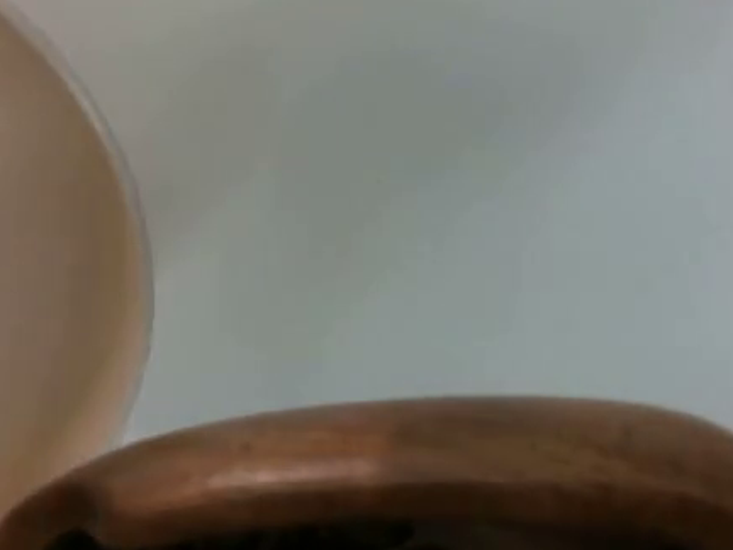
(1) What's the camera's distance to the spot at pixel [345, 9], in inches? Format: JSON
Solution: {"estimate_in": 14.0}
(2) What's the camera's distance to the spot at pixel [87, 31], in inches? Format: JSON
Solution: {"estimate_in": 13.0}
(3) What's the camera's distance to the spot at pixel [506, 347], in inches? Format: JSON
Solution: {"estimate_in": 14.8}
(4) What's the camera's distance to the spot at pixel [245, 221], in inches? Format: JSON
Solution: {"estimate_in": 13.6}
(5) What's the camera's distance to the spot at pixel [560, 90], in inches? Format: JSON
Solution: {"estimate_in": 15.0}
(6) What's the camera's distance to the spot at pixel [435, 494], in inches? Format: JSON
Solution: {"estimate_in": 4.5}
